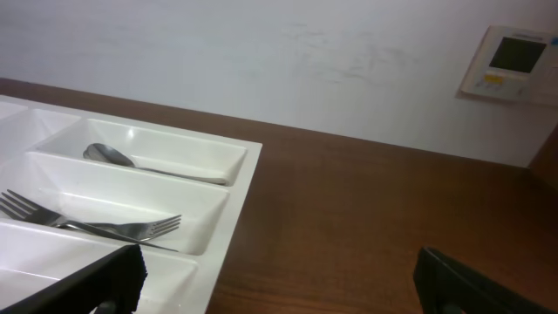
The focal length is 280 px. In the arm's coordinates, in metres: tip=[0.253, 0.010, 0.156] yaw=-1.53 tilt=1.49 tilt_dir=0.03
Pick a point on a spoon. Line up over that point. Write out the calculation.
Spoon: pixel (99, 152)
Going straight down, the gripper lands: below the image
Offset right in the image ≈ -0.236 m
Offset up in the image ≈ 0.285 m
Image right, in the arm's axes = (cos(yaw), sin(yaw)) = (cos(-1.53), sin(-1.53)) = (0.041, -0.999)
Image up, in the arm's axes = (-sin(yaw), cos(yaw)) = (0.999, 0.041)
Move = offset right * image right + offset up * image up = -0.236 * (0.041, -0.999) + 0.285 * (0.999, 0.041) = (0.275, 0.247) m
Goal = tip + move = (0.253, 0.010) + (0.275, 0.247) = (0.528, 0.257) m
Distance to move = sqrt(0.275^2 + 0.247^2) = 0.370 m
Already lined up (within 0.02 m)? 0.370 >= 0.02, so no
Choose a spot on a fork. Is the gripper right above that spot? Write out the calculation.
Fork: pixel (30, 213)
Going straight down, the gripper lands: below the image
Offset right in the image ≈ -0.238 m
Offset up in the image ≈ 0.157 m
Image right, in the arm's axes = (cos(yaw), sin(yaw)) = (cos(-1.53), sin(-1.53)) = (0.041, -0.999)
Image up, in the arm's axes = (-sin(yaw), cos(yaw)) = (0.999, 0.041)
Move = offset right * image right + offset up * image up = -0.238 * (0.041, -0.999) + 0.157 * (0.999, 0.041) = (0.147, 0.244) m
Goal = tip + move = (0.253, 0.010) + (0.147, 0.244) = (0.400, 0.254) m
Distance to move = sqrt(0.147^2 + 0.244^2) = 0.285 m
Lined up (within 0.02 m)? 0.285 >= 0.02, so no
